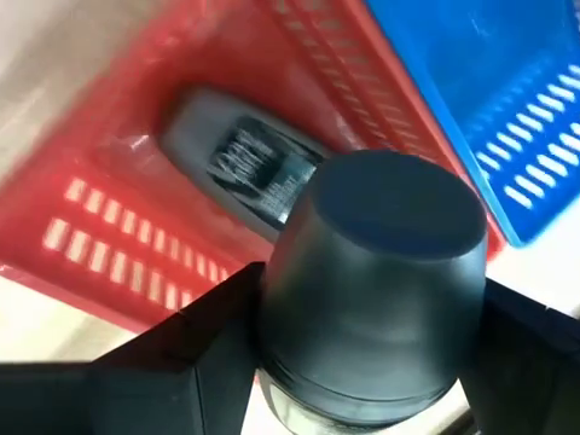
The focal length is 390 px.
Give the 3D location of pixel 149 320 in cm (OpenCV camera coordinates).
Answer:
(-4.6, 3.4, 13.5)

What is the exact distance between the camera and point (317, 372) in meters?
0.075

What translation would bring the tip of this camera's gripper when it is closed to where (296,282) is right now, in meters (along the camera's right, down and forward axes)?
(-0.018, -0.006, -0.033)

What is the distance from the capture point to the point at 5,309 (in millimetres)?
173

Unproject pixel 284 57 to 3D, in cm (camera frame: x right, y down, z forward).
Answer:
(-0.2, -6.0, 14.7)

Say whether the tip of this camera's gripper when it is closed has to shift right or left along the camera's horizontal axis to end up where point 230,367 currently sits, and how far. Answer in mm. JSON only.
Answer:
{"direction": "left", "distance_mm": 30}

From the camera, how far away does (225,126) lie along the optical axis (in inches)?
5.33

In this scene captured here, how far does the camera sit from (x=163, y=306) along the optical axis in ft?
0.470

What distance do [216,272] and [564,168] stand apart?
0.157m

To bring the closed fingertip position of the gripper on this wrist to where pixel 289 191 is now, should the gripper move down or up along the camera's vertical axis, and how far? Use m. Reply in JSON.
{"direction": "up", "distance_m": 0.027}

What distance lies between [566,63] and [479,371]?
0.553 ft

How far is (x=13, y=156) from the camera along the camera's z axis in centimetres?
14.5

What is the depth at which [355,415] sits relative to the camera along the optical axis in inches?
3.01

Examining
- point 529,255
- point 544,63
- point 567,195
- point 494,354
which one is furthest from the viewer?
point 529,255

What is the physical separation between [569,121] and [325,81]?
11.1 centimetres

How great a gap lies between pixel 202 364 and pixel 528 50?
7.82 inches

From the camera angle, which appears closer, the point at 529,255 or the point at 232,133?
the point at 232,133

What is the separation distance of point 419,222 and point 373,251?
1.3 centimetres

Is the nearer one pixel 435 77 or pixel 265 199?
pixel 265 199

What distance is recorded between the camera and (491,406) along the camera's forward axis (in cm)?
7.5

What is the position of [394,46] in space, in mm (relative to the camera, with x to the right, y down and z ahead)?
(28, -46, 103)

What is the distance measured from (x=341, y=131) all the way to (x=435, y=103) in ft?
0.188

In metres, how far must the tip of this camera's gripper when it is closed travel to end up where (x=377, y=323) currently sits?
0.040

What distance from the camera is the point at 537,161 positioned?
0.541ft

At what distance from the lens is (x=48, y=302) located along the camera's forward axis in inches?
6.98

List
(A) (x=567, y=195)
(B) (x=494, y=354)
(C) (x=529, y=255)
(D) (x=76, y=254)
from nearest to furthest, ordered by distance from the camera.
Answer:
(B) (x=494, y=354) < (D) (x=76, y=254) < (A) (x=567, y=195) < (C) (x=529, y=255)

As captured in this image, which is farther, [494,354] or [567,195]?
[567,195]
